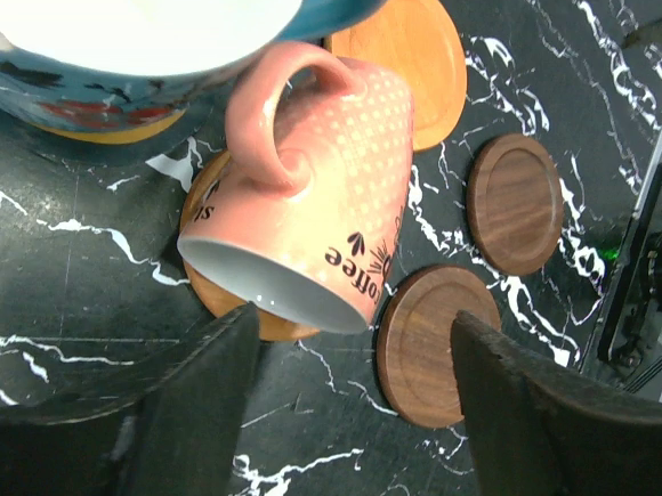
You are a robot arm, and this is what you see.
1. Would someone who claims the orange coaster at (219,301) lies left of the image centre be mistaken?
no
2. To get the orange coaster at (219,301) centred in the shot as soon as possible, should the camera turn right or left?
left
